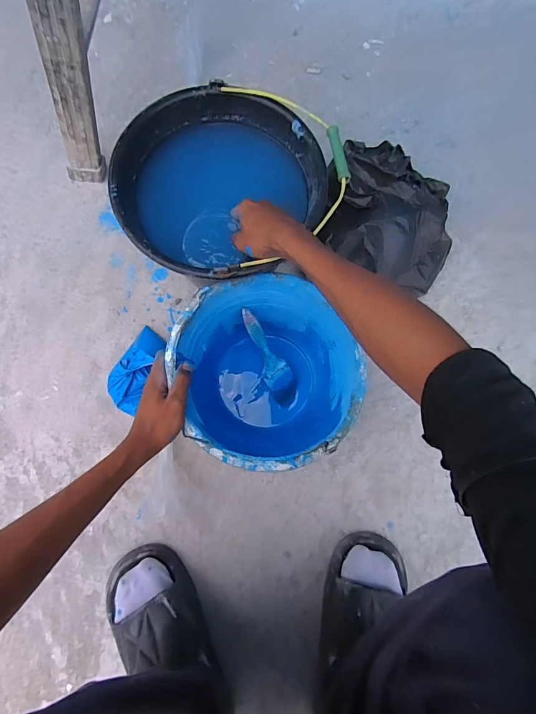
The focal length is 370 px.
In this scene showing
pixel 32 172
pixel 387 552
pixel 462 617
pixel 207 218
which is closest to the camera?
pixel 462 617

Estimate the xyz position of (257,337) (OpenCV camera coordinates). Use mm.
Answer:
(-16, -29, 553)

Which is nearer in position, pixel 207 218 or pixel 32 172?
pixel 207 218

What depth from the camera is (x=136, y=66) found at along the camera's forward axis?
0.76m

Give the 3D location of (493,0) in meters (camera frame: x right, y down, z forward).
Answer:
(0.499, -0.791, 0.811)

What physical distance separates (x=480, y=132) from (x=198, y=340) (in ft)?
2.25

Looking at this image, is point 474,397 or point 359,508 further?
point 359,508

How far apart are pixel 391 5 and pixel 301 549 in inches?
44.22

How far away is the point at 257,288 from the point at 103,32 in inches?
28.12

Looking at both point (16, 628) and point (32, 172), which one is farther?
point (32, 172)

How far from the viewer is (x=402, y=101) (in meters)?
0.75

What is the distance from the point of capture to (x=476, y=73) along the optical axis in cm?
74.3

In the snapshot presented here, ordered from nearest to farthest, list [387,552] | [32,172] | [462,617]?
[462,617] → [387,552] → [32,172]

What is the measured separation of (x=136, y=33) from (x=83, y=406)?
2.552 ft

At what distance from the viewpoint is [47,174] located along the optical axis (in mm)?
689

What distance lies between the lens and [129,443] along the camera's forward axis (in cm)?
41.1

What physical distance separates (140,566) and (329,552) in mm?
287

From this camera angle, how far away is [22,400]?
59.9 centimetres

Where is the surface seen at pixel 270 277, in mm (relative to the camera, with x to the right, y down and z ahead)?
(3, -106, 487)

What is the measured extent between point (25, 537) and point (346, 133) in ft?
2.71

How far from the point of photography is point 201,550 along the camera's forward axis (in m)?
0.57

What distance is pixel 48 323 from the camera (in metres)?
0.63

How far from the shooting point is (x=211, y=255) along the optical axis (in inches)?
19.65
